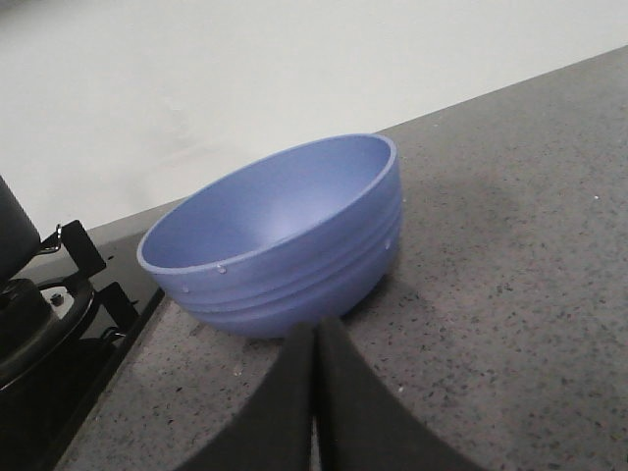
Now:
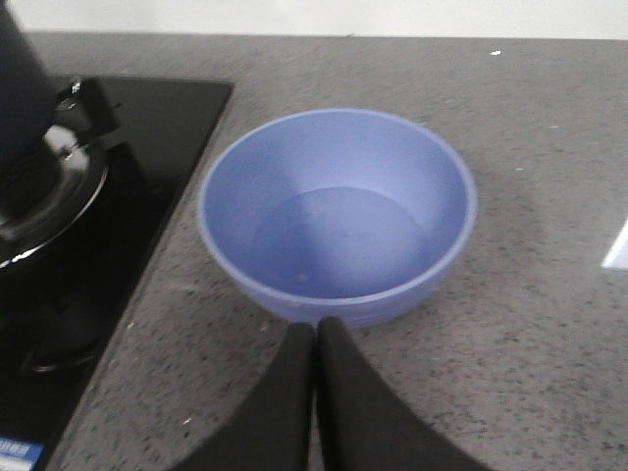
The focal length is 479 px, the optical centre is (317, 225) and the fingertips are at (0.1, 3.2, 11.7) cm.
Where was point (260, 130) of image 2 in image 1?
[202, 190]
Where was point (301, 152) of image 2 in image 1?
[250, 204]
